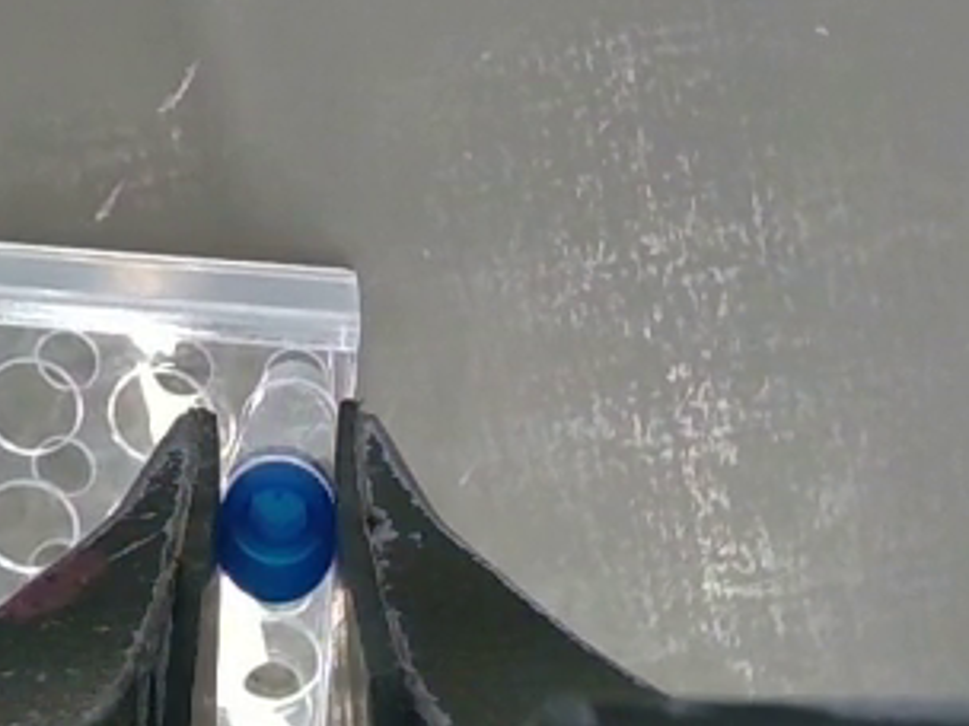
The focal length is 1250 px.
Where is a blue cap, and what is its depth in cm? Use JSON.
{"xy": [278, 533], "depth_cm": 12.9}
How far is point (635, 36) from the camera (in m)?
0.204
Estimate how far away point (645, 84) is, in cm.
20.5
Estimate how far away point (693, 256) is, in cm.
21.1
